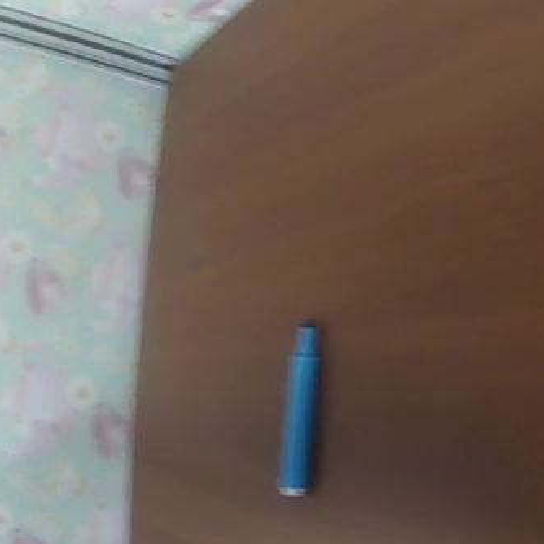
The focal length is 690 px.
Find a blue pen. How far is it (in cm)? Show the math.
Position in the image: (298, 411)
Opposite edges: (295, 496), (309, 322)
Size in pixels = sqrt((309 - 295)**2 + (496 - 322)**2) = 175 px
Actual size ~ 12.1 cm
Distance = focal length * actual size / size in pixels = 690 * 12.1 / 175 = 47.7 cm
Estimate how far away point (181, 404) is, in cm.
63.3
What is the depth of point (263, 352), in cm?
53.0
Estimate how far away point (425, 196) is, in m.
0.42
